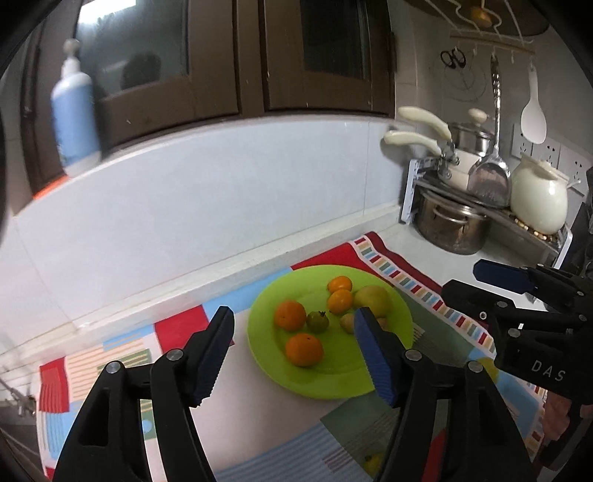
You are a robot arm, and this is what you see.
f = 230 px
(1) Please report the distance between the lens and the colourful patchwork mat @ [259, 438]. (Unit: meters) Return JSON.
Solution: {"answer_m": 0.175}
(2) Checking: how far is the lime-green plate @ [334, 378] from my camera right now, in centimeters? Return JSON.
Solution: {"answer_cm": 22.3}
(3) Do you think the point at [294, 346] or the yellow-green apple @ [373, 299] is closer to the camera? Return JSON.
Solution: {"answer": "point at [294, 346]"}
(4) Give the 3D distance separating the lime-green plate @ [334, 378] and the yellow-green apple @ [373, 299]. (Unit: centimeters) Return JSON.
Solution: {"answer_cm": 11.2}
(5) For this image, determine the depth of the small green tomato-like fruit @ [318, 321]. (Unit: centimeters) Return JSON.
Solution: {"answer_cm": 27.7}
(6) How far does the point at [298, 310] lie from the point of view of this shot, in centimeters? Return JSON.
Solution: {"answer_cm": 27.7}
